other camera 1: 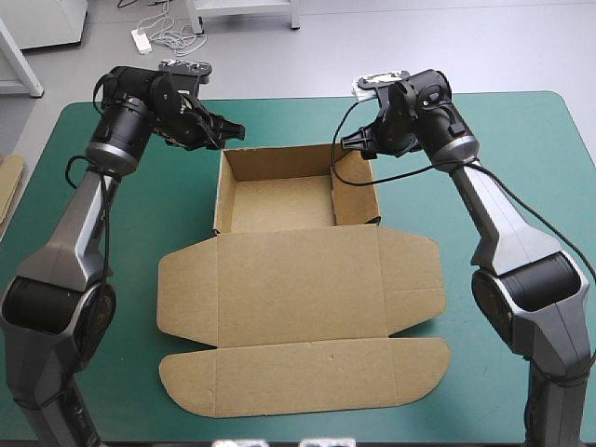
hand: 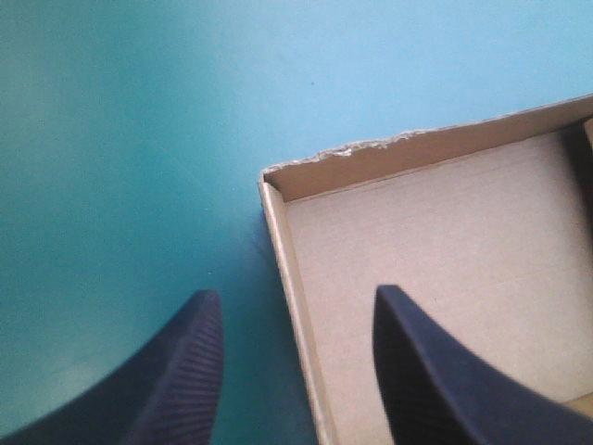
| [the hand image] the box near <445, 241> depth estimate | 317 mm. |
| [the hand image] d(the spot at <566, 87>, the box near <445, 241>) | 147 mm. |
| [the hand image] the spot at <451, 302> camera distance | 311 mm. |
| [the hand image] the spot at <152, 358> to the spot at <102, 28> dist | 319 mm. |
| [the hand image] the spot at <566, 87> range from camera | 337 mm. |
